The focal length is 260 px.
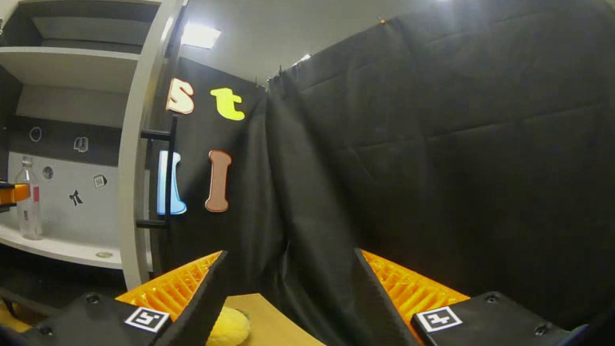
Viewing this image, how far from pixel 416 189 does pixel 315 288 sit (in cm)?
65.0

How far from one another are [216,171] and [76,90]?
723 millimetres

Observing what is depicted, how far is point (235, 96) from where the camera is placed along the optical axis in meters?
1.323

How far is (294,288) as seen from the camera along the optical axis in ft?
3.716

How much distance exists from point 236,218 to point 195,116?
580mm

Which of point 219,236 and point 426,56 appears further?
point 219,236

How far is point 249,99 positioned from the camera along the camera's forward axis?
55.18 inches

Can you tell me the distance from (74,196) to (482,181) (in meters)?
1.174

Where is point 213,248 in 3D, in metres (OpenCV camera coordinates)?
(-0.411, 0.393, 1.037)

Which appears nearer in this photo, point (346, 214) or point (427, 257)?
point (427, 257)

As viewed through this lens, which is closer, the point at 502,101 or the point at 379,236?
the point at 502,101

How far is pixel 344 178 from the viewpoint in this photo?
3.429 feet

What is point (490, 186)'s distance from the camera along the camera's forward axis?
61.5cm

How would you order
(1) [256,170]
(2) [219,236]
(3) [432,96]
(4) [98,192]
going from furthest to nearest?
(1) [256,170] → (2) [219,236] → (3) [432,96] → (4) [98,192]

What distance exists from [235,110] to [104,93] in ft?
2.665

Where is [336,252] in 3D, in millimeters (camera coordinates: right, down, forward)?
(124, 380, 1017)

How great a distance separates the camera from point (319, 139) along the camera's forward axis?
1156 millimetres

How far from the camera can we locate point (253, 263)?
45.46 inches

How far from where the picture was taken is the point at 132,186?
17.9 cm

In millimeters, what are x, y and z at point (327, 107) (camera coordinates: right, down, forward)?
(94, -336, 1112)

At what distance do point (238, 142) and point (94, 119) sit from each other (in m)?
0.792

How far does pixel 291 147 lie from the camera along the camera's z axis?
125.7cm

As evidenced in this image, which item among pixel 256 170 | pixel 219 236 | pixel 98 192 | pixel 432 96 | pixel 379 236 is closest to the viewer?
pixel 98 192
